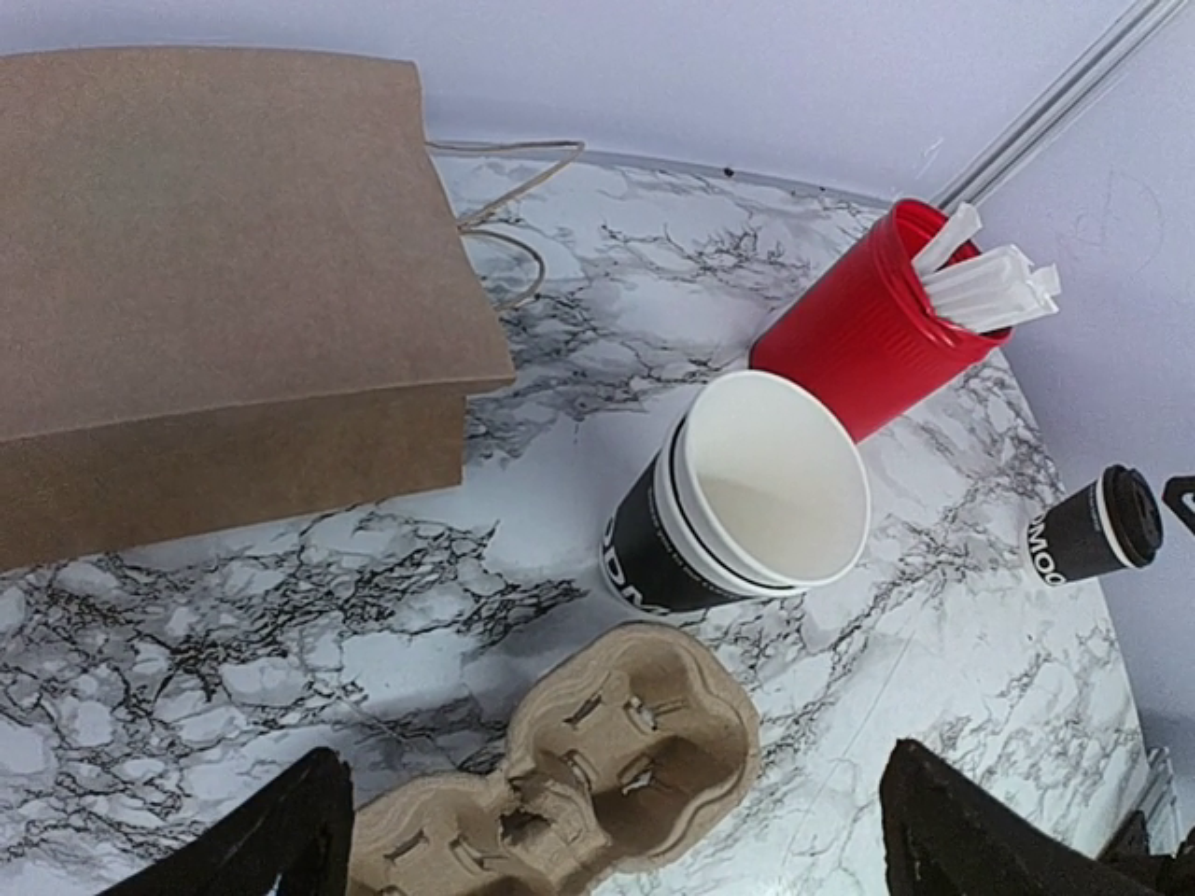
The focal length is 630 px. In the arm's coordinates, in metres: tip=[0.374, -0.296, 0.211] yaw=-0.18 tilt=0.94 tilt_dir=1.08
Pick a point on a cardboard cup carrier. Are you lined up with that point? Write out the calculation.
Cardboard cup carrier: at (632, 745)
Going straight down, the gripper lands at: (446, 756)
Offset right in the picture ≈ 0.090 m
Offset up in the picture ≈ 0.006 m
Picture right, in the arm's axes = (cos(yaw), sin(yaw)) = (cos(-0.18), sin(-0.18)) = (0.984, -0.179)
Picture up, in the arm's axes = (-sin(yaw), cos(yaw)) = (0.179, 0.984)
Move = offset right * picture right + offset up * picture up = 0.090 * (0.984, -0.179) + 0.006 * (0.179, 0.984) = (0.090, -0.010) m
Goal = tip + move = (0.374, -0.296) + (0.090, -0.010) = (0.464, -0.306) m
Distance to move = sqrt(0.090^2 + (-0.010)^2) = 0.091 m
Lined up (within 0.02 m)? 0.091 >= 0.02, so no
